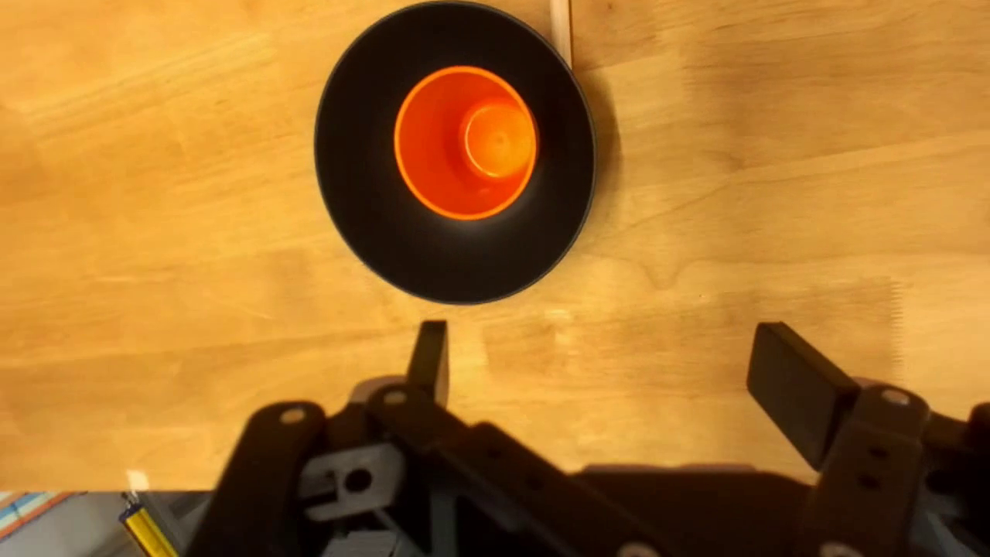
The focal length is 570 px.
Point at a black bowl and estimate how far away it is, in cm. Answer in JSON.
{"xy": [459, 261], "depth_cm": 36.1}
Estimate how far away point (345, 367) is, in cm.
46.3
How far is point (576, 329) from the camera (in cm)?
40.1
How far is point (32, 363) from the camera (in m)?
0.56
